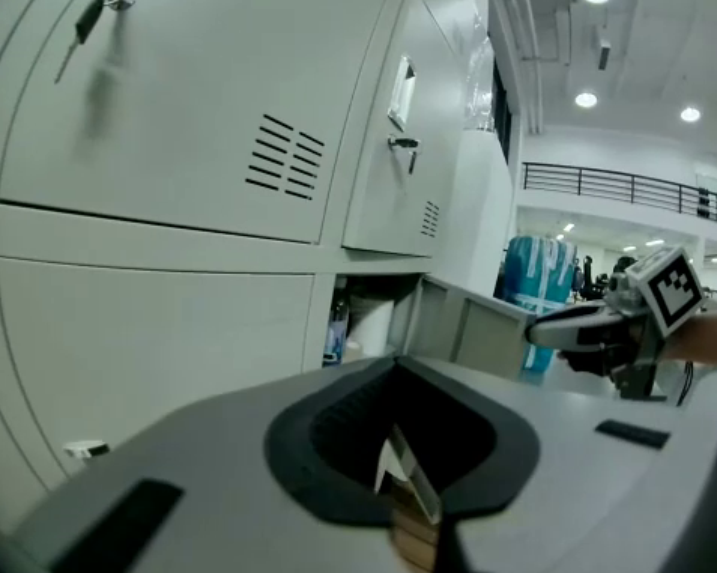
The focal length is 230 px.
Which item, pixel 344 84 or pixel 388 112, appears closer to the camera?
pixel 344 84

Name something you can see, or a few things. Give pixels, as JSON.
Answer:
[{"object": "open door", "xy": [472, 327]}]

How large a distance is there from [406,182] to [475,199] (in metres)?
0.240

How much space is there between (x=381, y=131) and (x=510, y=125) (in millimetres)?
6477

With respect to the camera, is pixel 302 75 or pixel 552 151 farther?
pixel 552 151

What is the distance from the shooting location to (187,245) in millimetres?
146

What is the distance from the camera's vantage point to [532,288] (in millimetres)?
1197

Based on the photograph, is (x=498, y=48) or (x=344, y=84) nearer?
(x=344, y=84)

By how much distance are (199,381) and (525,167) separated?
6.929 metres

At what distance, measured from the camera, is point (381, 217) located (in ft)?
0.909

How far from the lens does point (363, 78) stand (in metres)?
0.193

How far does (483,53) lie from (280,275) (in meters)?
1.034

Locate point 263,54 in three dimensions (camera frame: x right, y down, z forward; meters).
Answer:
(-0.086, -0.181, 0.122)

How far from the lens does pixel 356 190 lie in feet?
0.790

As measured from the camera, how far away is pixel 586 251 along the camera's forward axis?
3973 mm

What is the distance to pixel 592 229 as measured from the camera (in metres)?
3.741

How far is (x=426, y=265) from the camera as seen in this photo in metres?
0.430

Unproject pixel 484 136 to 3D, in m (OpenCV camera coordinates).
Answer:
(0.290, -0.346, 0.401)
